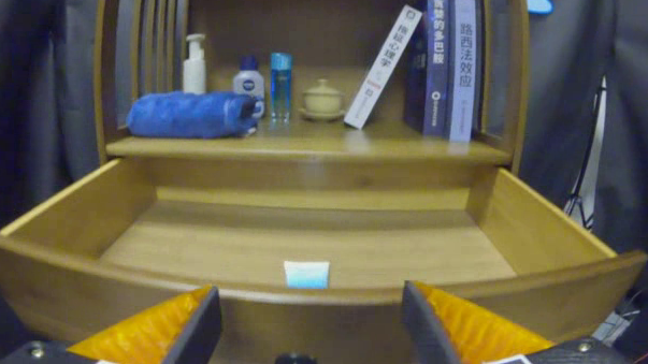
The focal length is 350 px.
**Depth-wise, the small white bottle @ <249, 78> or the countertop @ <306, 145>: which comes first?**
the countertop

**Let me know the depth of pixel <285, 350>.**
174mm

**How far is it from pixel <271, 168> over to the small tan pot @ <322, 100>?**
203mm

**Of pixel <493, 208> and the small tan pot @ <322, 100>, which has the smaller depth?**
pixel <493, 208>

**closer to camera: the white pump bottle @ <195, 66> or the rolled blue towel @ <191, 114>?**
the rolled blue towel

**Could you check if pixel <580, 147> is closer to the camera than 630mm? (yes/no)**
no

